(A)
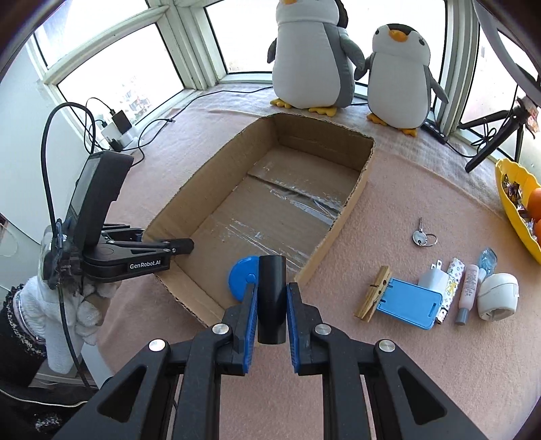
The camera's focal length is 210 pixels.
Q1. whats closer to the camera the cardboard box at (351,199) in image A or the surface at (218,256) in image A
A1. cardboard box at (351,199) in image A

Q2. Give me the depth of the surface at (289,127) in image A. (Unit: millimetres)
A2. 283

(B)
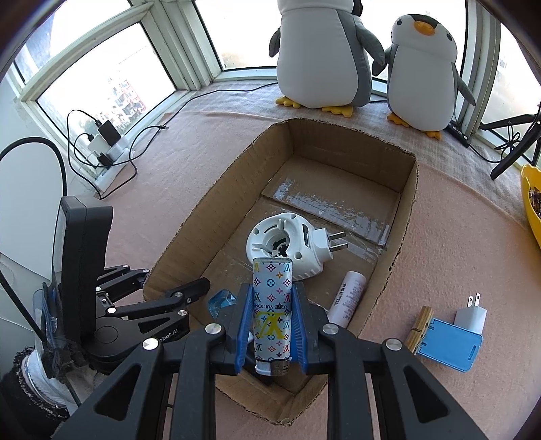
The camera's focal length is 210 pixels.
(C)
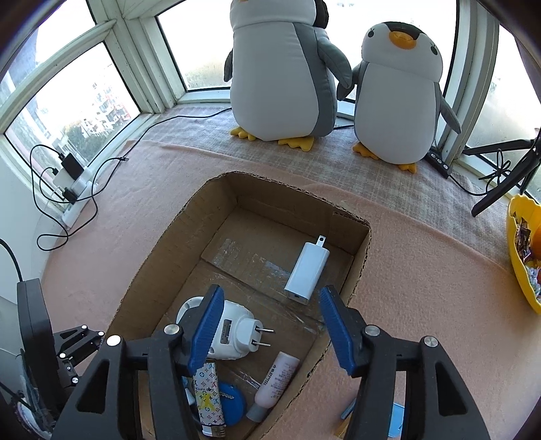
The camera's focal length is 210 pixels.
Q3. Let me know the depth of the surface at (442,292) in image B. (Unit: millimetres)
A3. 159

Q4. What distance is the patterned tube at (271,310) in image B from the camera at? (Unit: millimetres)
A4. 116

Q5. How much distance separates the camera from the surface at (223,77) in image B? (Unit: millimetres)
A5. 485

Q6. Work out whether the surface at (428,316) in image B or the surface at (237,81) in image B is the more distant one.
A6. surface at (237,81) in image B

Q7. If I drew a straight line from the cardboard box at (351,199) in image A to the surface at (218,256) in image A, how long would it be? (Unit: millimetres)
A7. 161

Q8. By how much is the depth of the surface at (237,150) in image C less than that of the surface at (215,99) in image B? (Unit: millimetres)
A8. 118

